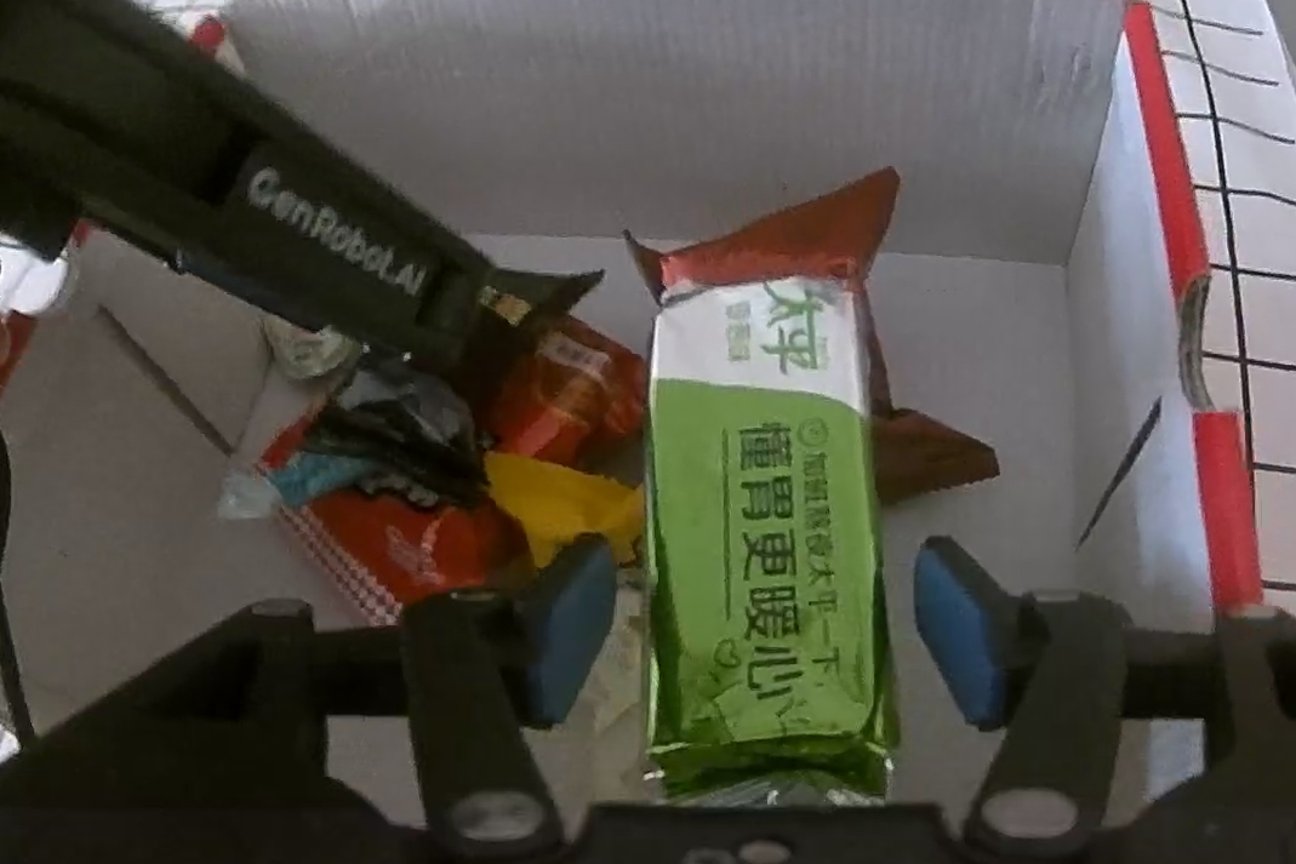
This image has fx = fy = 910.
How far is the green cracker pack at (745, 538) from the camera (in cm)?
15.0
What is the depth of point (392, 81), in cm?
25.5
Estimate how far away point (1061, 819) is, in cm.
5.5
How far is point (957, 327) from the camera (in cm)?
27.5
